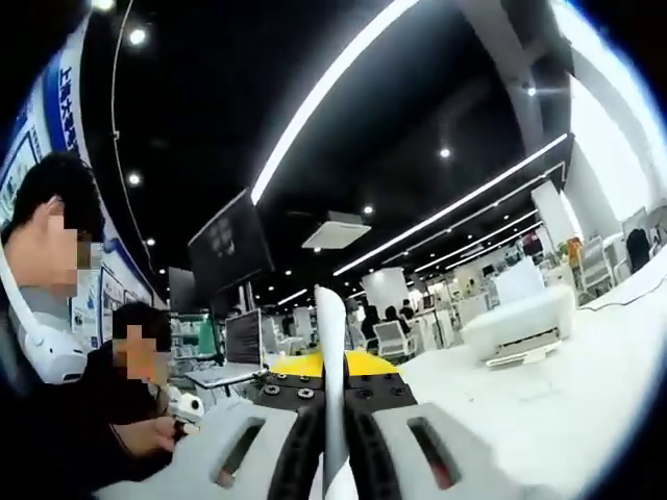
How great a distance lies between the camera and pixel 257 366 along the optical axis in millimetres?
718

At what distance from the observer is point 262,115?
1.77 metres

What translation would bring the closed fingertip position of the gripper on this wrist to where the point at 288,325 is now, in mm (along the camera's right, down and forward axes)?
(-1179, 1785, 5136)

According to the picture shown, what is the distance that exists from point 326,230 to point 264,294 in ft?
9.97

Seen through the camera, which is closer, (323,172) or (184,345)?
(323,172)

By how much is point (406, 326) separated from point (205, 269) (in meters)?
2.91

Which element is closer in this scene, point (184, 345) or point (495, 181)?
point (495, 181)

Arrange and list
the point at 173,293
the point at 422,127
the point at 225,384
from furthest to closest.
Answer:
1. the point at 422,127
2. the point at 173,293
3. the point at 225,384

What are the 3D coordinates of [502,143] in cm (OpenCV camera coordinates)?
(274.2, -178.7, 244.3)

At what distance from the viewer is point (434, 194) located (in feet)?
11.76

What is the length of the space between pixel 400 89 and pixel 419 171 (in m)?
1.47

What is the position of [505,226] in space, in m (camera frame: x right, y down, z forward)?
(4.917, -0.755, 4.850)

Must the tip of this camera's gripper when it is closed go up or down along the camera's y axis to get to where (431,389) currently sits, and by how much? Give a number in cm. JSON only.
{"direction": "down", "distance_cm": 36.0}

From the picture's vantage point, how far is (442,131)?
7.598 ft

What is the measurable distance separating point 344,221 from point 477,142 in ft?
8.22

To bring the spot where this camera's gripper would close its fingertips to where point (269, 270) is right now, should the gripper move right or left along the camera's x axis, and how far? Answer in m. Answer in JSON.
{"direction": "left", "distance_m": 0.248}

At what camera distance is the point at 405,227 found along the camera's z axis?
4.52 metres

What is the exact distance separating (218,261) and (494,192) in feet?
17.19

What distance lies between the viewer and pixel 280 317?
5359 mm

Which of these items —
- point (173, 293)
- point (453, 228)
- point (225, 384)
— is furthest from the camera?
point (453, 228)

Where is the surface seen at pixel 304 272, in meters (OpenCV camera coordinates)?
(-0.740, 0.490, 5.463)

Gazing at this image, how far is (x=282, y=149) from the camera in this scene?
182.7 centimetres

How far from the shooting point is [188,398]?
0.31 metres

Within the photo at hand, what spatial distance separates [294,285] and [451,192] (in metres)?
4.20

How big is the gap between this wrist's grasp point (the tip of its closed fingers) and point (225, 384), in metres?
0.69

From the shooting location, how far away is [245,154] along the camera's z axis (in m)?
2.17

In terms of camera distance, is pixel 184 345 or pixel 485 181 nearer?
pixel 485 181
